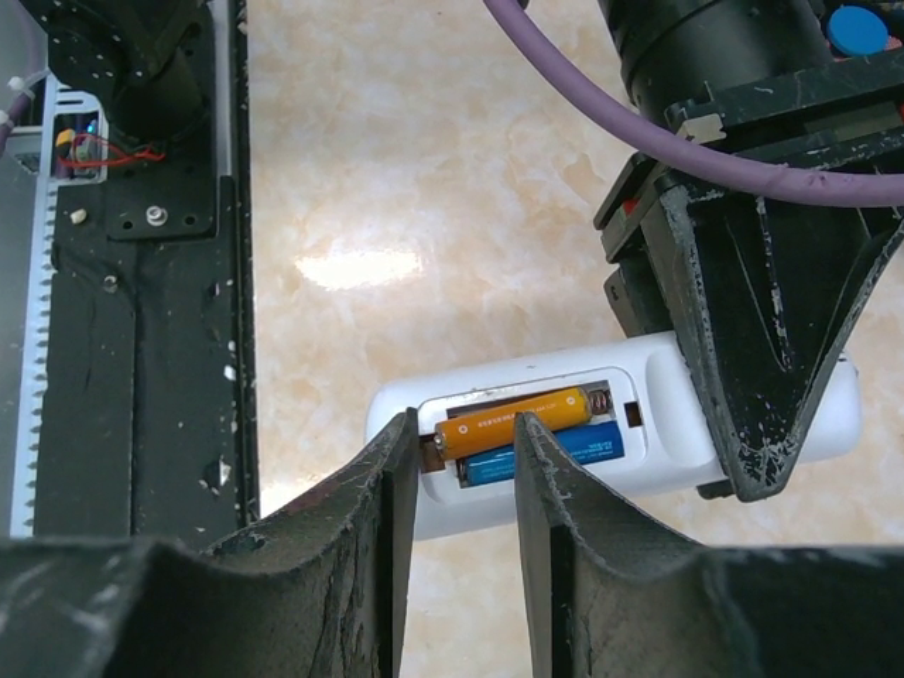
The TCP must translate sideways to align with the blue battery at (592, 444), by 33 millimetres to the right.
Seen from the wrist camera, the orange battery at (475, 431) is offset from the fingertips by 2 millimetres to the right.
